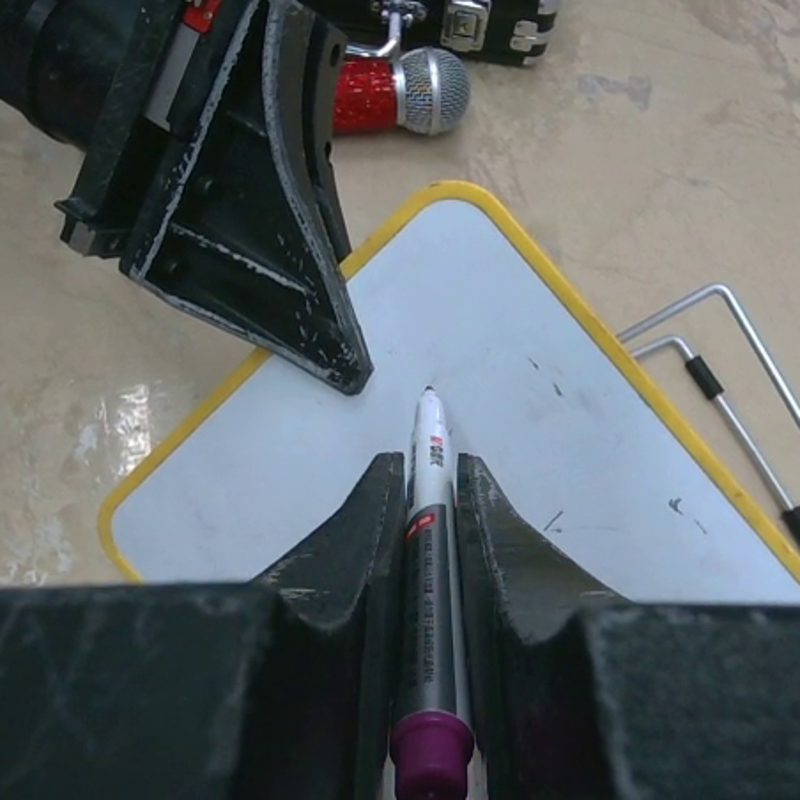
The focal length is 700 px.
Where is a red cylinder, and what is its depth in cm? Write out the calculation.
Location: (367, 92)
Edges: (365, 59), (365, 131)
Size in pixels = 131 − 59 = 72 px
True size ≈ 4.1 cm
Depth = focal length × true size ÷ size in pixels = 700 × 4.1 ÷ 72 = 39.9 cm
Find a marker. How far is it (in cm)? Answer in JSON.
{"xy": [430, 738], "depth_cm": 8.2}
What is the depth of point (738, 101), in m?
0.498
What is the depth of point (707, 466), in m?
0.215
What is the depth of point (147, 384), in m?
0.369
